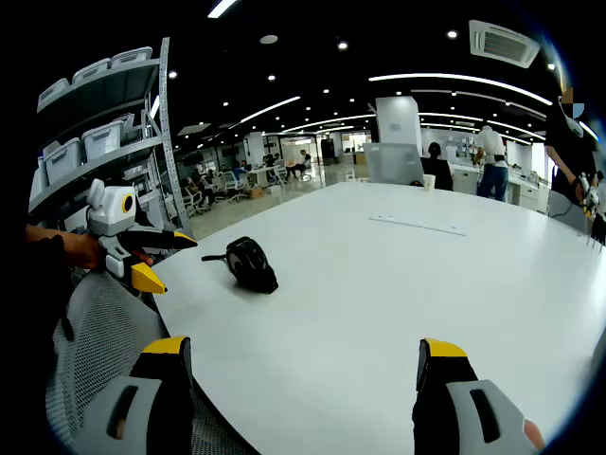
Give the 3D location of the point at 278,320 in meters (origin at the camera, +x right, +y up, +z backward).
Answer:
(-0.037, -0.111, -0.267)

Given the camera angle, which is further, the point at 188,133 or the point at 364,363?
the point at 188,133

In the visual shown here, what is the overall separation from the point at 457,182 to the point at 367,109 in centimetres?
360.5

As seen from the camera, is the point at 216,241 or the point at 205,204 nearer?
the point at 216,241

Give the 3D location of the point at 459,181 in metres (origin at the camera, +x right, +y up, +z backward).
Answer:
(2.140, 0.838, -2.080)

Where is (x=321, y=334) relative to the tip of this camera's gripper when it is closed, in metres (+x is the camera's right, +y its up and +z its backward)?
(0.017, -0.056, -0.112)

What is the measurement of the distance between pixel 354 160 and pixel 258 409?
17.301ft

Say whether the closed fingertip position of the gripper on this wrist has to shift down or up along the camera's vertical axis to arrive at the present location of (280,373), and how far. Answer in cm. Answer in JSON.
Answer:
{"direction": "down", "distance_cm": 8.6}

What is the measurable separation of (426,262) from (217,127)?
5571 mm

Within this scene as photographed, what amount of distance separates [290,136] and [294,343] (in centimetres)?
529.1

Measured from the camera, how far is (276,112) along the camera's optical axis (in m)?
4.390

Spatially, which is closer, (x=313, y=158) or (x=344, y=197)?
(x=344, y=197)

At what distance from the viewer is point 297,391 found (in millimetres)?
167

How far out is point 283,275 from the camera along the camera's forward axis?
37.0 cm

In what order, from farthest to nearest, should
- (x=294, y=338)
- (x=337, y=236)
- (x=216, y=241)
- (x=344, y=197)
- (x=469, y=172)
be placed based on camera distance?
(x=469, y=172) → (x=344, y=197) → (x=216, y=241) → (x=337, y=236) → (x=294, y=338)

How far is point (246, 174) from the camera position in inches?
181.43

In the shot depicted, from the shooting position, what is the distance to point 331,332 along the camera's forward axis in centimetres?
23.8

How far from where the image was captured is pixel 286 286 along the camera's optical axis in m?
0.338

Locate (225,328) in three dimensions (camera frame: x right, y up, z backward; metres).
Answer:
(-0.117, -0.127, -0.260)

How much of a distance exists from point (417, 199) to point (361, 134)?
490.2 cm

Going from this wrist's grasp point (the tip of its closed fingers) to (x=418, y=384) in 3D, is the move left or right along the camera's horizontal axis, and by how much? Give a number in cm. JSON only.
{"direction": "right", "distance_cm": 5.1}

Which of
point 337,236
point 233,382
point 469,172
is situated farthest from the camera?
point 469,172

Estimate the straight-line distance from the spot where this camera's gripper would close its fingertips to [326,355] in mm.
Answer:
109

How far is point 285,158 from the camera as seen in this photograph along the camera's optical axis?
4.728m

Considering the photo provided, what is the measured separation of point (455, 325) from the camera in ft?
0.648

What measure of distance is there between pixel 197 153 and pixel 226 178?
123.2 centimetres

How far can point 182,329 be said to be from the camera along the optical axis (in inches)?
10.12
